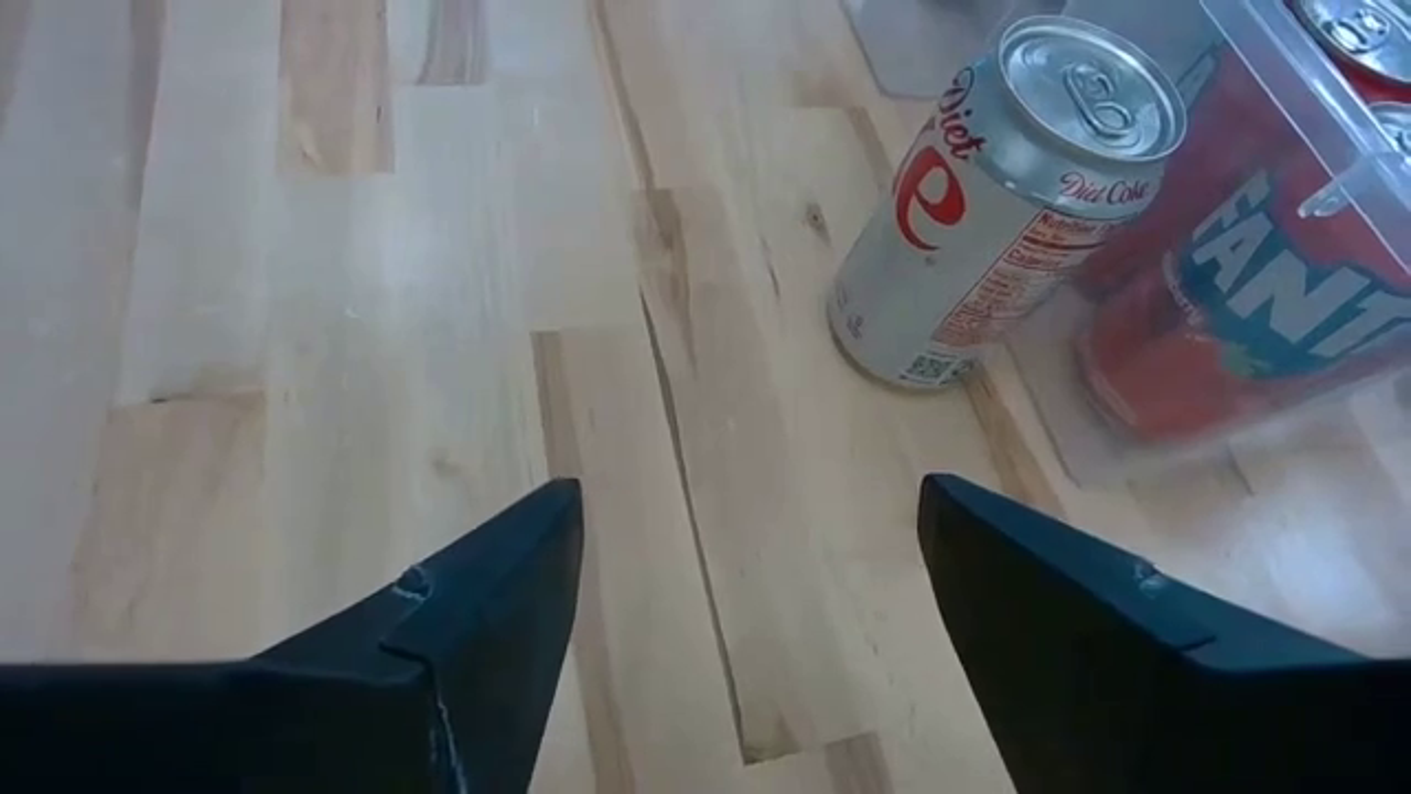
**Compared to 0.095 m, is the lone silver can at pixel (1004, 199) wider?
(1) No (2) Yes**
1

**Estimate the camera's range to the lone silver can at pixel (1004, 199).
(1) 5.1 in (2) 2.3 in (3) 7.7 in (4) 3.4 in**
3

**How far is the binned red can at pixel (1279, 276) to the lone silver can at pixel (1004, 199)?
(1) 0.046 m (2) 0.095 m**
2

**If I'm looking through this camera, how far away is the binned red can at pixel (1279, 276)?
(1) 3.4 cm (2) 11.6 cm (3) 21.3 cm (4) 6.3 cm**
3

